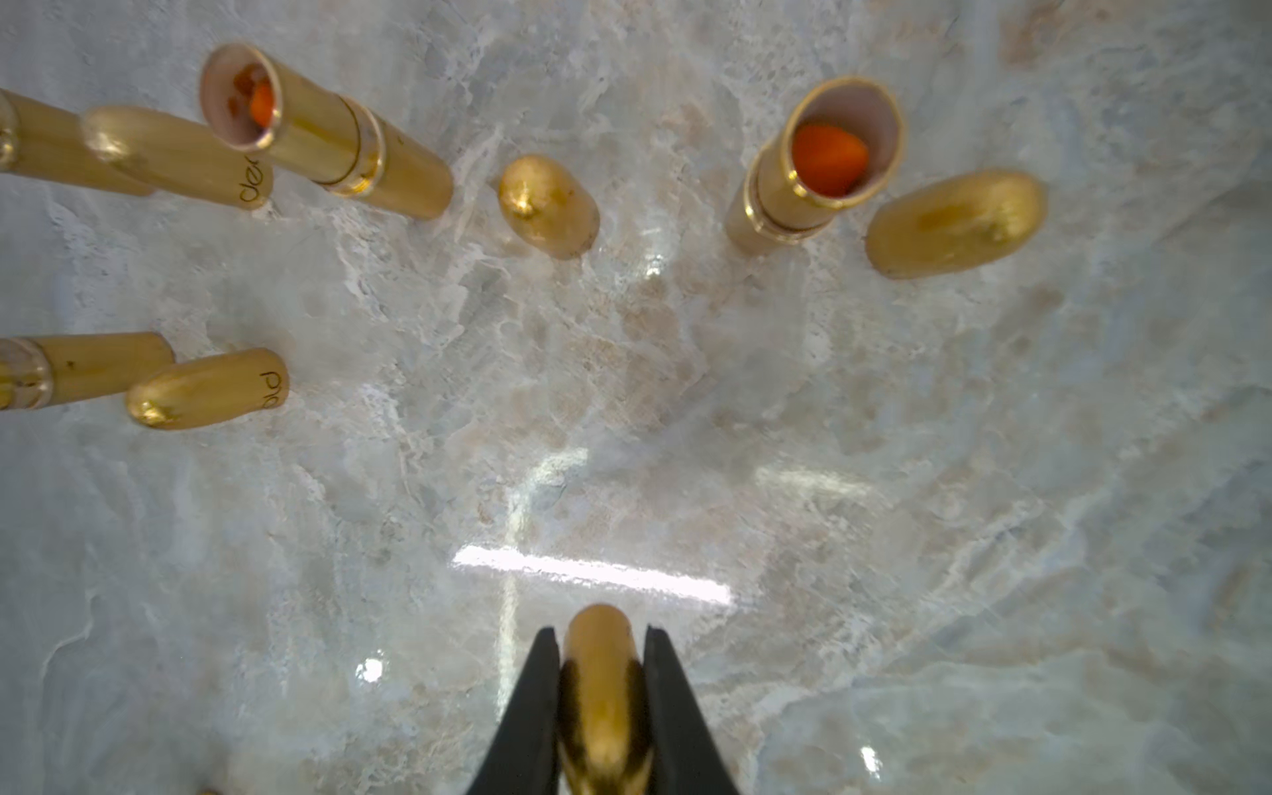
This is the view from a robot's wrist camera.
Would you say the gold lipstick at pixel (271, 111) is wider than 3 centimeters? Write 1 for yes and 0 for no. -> 0
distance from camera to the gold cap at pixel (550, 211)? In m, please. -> The camera is 0.097 meters from the gold cap at pixel (550, 211).
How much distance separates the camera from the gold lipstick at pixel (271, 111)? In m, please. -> 0.079 meters or so.
